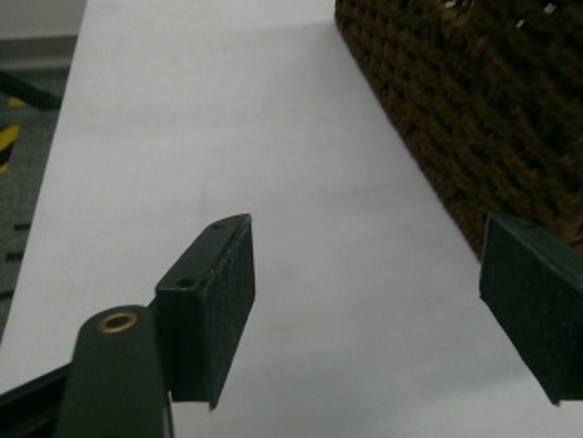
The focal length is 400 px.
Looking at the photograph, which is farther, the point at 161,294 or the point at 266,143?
the point at 266,143

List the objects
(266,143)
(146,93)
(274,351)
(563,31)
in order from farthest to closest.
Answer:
1. (146,93)
2. (266,143)
3. (274,351)
4. (563,31)

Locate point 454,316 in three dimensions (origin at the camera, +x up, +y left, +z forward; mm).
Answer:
(-40, -67, 157)

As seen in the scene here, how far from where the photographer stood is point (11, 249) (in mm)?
809

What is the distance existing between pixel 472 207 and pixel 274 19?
0.224 meters

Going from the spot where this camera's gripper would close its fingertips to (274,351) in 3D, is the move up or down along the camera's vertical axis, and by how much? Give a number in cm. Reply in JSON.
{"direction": "down", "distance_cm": 4.3}

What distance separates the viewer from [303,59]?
27.3cm

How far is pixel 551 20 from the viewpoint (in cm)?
11.5

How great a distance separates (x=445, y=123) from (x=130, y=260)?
0.498ft

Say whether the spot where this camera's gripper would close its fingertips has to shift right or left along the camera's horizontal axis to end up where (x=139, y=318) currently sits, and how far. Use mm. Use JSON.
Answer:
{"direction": "left", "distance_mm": 46}

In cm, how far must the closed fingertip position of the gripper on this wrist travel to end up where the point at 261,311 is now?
6.5

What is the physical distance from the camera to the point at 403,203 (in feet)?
0.634

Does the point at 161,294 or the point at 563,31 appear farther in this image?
the point at 563,31

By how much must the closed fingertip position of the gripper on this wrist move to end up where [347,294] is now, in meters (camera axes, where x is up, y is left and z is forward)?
(-0.024, -0.003, 0.052)

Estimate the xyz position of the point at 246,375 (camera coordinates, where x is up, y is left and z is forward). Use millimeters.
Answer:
(-57, 16, 146)

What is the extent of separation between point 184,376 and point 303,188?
0.444ft

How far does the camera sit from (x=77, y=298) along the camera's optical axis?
165mm

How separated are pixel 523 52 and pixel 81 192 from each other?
19.8cm

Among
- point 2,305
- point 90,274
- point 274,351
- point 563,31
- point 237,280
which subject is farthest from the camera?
point 2,305

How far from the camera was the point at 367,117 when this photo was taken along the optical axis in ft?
0.767

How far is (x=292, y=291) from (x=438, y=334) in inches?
2.42

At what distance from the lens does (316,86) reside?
25.3 centimetres

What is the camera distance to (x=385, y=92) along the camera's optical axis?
231 millimetres

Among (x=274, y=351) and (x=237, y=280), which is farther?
(x=274, y=351)

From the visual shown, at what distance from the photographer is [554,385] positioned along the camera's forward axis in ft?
0.230

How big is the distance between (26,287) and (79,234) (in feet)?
0.094

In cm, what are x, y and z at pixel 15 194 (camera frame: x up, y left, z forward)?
(5.2, 58.2, 89.2)
